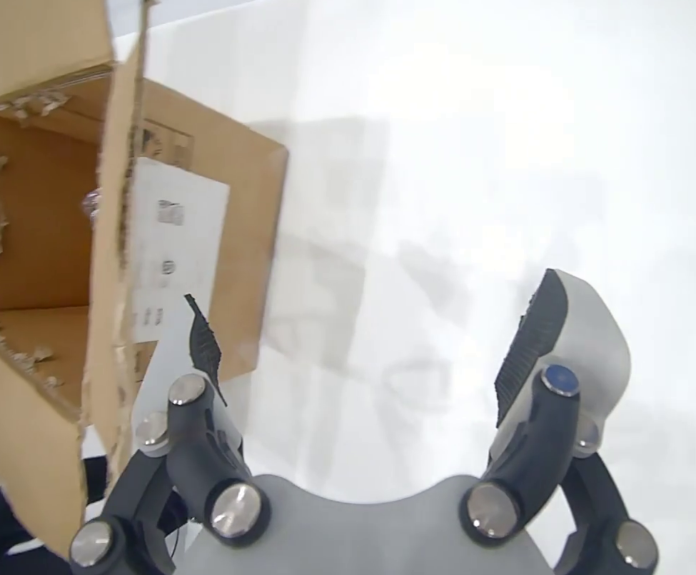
### I'd like the distance from the camera to the spot at (13, 274). Use inches.
Roughly 17.0 inches from the viewpoint.

### ok so the spot at (599, 289) and the spot at (29, 106), which one is further away from the camera in this shot
I think the spot at (29, 106).

### depth from camera for the spot at (349, 256)
Use inches.
It's about 12.4 inches away.

### From the camera's point of view, is the spot at (466, 373) more than 18 inches away? True or false?
false

### The spot at (590, 109) closer than the spot at (460, 16)? True or false?
true

### The spot at (460, 16) is how far from the spot at (466, 373)? Use inches.
Estimated: 11.2 inches.

